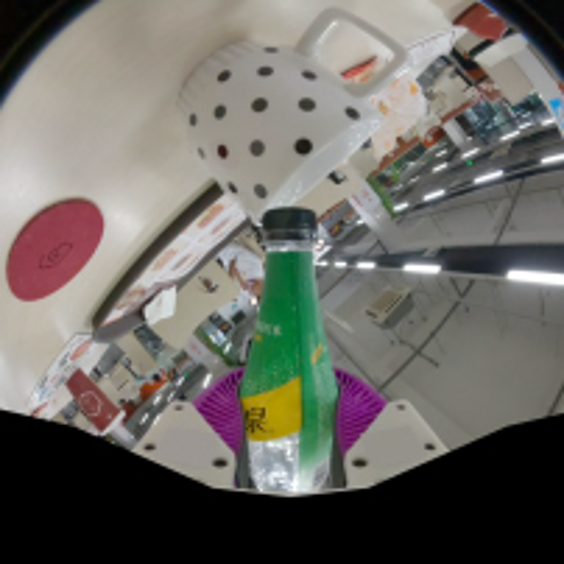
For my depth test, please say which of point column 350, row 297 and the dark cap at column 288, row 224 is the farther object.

point column 350, row 297

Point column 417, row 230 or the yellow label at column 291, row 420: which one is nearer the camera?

yellow label at column 291, row 420

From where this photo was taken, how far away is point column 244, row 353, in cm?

749.7

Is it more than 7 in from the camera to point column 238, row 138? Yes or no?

no

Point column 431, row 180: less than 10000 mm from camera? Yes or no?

yes

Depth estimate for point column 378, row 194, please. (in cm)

687.5

